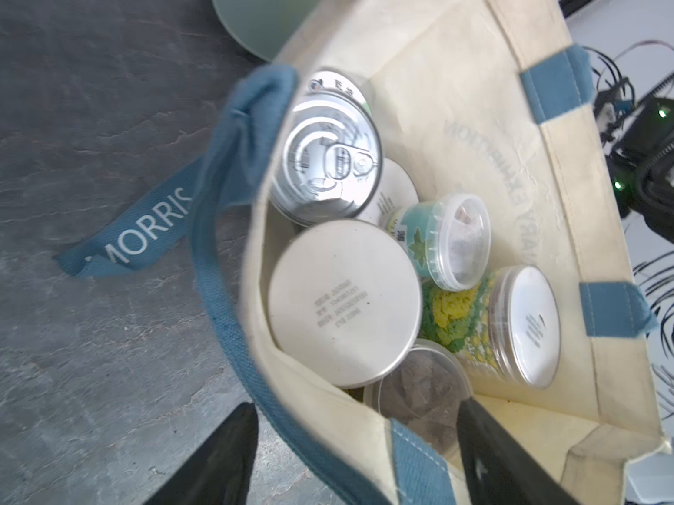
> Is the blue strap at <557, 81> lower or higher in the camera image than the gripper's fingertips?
higher
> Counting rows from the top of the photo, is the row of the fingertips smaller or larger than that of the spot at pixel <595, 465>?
smaller
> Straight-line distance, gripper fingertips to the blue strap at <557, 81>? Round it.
23 cm
